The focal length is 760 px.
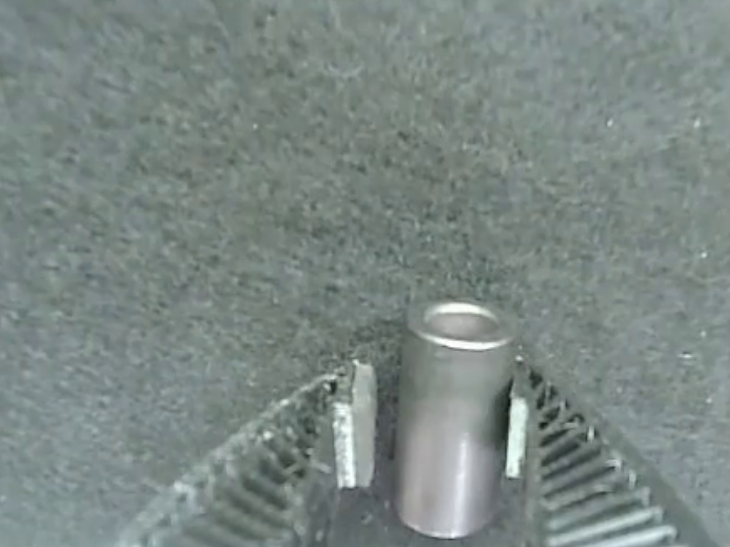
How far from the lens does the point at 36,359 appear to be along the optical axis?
0.139 metres

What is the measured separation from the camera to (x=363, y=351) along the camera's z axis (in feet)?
0.438

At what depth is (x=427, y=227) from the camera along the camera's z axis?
12.5cm

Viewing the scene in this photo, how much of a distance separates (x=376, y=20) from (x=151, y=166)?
4.3 cm

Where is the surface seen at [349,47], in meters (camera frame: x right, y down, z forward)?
(-0.002, -0.034, 0.116)

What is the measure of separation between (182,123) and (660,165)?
0.249ft

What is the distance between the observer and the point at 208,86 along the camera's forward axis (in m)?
0.120

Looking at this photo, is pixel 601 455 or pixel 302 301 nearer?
pixel 601 455

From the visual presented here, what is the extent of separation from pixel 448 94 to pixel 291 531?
67 mm

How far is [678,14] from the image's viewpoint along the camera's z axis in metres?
0.110

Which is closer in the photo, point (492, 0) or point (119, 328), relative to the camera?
point (492, 0)

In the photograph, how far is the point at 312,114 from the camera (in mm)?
120

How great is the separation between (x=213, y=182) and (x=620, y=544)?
0.264ft

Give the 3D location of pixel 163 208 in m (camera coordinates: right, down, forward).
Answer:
(-0.033, -0.011, 0.128)

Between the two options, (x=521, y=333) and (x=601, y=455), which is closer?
(x=601, y=455)

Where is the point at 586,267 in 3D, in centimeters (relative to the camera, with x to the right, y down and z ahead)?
(3.7, -0.1, 12.5)

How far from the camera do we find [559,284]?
0.126 m

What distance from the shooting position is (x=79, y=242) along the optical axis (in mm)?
131

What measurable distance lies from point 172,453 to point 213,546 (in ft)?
0.180

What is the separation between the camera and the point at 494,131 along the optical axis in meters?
0.119

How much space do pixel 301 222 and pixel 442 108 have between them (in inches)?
1.17
